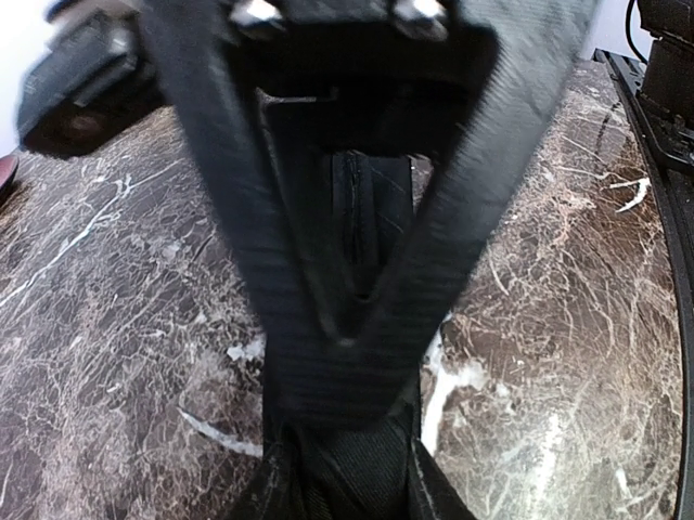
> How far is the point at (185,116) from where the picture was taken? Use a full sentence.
From where the picture was taken, the point at (185,116) is about 4.8 centimetres away.
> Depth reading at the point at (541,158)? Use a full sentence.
The point at (541,158) has a depth from the camera of 19.9 centimetres.
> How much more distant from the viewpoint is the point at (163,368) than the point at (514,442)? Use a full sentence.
Subtracting the depth of the point at (514,442) from that of the point at (163,368) gives 3.4 centimetres.
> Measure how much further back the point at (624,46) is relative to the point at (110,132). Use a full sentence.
The front-to-back separation from the point at (110,132) back to the point at (624,46) is 25.3 centimetres.
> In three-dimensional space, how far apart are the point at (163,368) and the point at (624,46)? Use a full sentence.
Measured in 3D, the distance from the point at (163,368) to the point at (624,46) is 62.8 centimetres.
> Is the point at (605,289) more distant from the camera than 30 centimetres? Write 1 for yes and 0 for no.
0
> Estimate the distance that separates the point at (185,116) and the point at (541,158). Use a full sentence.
From the point at (185,116) to the point at (541,158) it is 21.5 centimetres.
